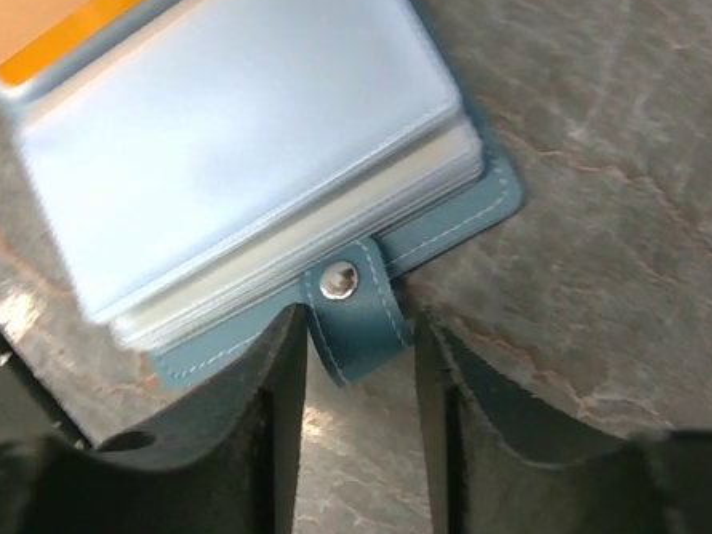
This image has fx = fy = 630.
<question>How far away does the spot at 15,294 sit from the point where this was shot?
Options: 32.3 cm | 17.5 cm</question>
<answer>17.5 cm</answer>
<question>How far away does the spot at 28,418 sit from the point where this was shot?
Options: 18.0 cm | 36.1 cm</question>
<answer>18.0 cm</answer>
<question>How far away does the spot at 252,333 sit from the point where this was shot?
Options: 29.8 cm | 15.8 cm | 56.4 cm | 8.3 cm</question>
<answer>15.8 cm</answer>
<question>How far away does the spot at 498,99 sit from the point where this was shot?
Options: 14.6 cm | 20.6 cm</question>
<answer>14.6 cm</answer>
<question>How far away does the spot at 344,344 sit from the point where this was shot?
Options: 7.0 cm | 14.7 cm</question>
<answer>14.7 cm</answer>
